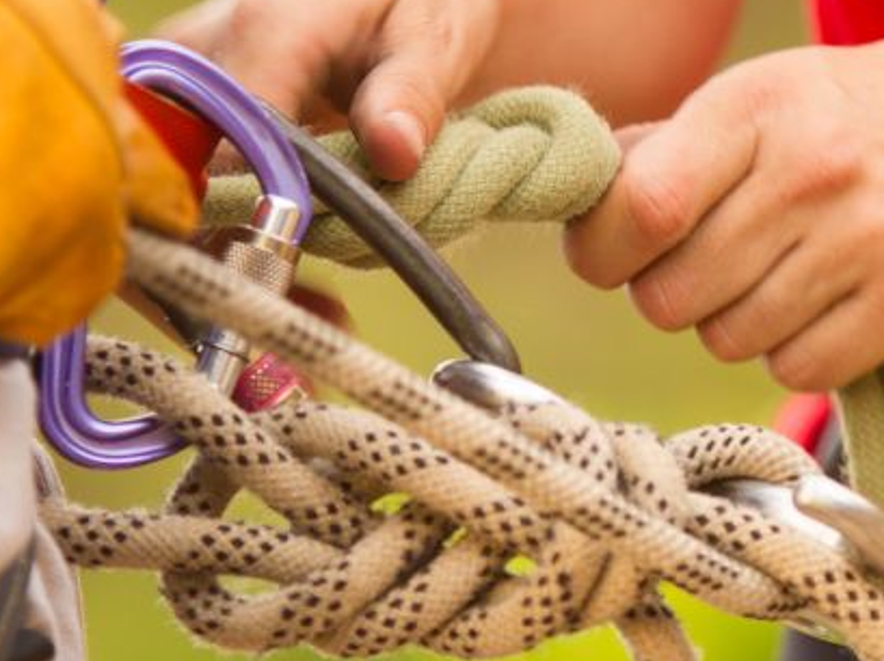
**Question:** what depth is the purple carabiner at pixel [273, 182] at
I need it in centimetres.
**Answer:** 94.8 centimetres

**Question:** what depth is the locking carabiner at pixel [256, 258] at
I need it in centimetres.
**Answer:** 93.4 centimetres

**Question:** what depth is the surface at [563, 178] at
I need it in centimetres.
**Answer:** 99.4 centimetres

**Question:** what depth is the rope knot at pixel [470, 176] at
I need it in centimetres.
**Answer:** 98.7 centimetres

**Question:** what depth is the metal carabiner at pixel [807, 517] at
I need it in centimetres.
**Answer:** 91.5 centimetres

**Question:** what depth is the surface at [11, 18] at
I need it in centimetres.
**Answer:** 75.3 centimetres

